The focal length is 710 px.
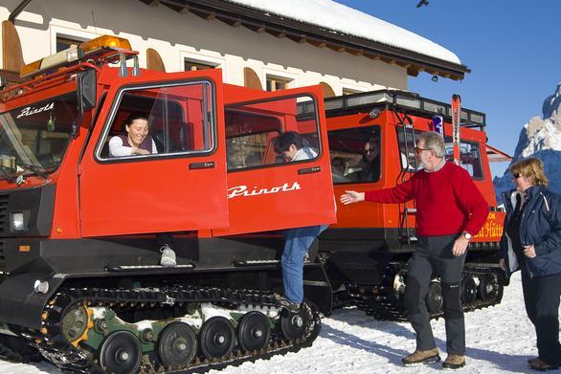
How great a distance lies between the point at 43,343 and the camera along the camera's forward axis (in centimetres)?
556

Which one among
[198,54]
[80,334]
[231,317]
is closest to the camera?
[80,334]

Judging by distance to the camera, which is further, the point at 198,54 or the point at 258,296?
the point at 198,54

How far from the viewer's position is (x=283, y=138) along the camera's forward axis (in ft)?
24.4

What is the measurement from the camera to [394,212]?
876cm

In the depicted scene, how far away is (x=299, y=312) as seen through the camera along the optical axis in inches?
286

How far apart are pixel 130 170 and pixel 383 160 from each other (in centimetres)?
388

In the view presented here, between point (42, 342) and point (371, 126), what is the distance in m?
5.15

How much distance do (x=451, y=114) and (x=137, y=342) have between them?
19.5 ft

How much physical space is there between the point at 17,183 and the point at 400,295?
487 cm

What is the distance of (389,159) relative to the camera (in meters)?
8.92

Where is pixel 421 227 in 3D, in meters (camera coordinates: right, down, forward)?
(1.27, 0.36, 6.48)

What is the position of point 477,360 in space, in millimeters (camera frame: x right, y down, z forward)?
(1821, 1605, 6672)

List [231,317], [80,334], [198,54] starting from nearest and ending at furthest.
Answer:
[80,334] < [231,317] < [198,54]

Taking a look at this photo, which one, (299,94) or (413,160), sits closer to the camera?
(299,94)

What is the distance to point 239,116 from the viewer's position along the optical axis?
727cm

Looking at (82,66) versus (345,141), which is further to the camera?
(345,141)

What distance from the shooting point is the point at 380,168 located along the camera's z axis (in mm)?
8929

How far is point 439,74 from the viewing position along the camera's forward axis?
23.0 metres

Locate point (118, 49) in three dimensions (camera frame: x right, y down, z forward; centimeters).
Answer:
(-142, -121, 621)

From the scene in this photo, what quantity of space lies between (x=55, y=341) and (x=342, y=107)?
528 cm

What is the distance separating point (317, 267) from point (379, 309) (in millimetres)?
1664

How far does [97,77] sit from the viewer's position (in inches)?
233
